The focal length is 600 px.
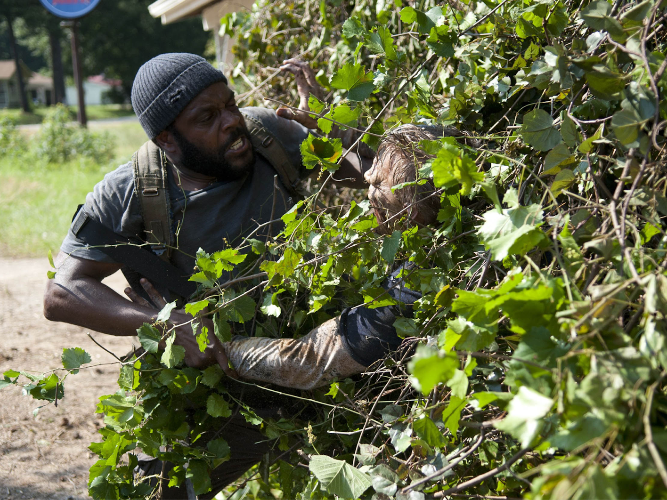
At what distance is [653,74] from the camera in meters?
1.23

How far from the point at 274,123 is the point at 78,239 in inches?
40.5

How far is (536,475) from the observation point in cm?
142

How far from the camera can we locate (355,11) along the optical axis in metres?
3.12

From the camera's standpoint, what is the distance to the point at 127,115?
133 feet

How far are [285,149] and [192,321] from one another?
1.08 meters

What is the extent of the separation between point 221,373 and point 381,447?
2.61ft

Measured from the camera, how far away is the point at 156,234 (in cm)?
260

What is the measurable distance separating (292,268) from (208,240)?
0.92 meters

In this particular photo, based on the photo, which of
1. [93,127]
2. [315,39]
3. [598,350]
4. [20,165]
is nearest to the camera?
[598,350]

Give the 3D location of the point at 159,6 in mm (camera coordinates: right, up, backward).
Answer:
(-2420, 3384, -8307)

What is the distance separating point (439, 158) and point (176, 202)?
5.46 ft

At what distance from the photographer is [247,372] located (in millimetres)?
2131

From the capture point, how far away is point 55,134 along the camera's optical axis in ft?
49.8

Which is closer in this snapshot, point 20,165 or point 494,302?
point 494,302

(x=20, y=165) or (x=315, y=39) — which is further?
(x=20, y=165)

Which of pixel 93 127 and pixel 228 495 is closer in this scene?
pixel 228 495

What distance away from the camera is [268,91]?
3.70 m

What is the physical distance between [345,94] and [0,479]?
2.81m

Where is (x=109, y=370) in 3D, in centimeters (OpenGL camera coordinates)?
(-182, -98, -486)

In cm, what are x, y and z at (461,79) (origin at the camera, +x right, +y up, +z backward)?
(44, 58, -204)

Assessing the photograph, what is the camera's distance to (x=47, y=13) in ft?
130

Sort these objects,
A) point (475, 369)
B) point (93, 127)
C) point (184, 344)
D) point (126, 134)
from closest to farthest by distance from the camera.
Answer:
point (475, 369)
point (184, 344)
point (126, 134)
point (93, 127)
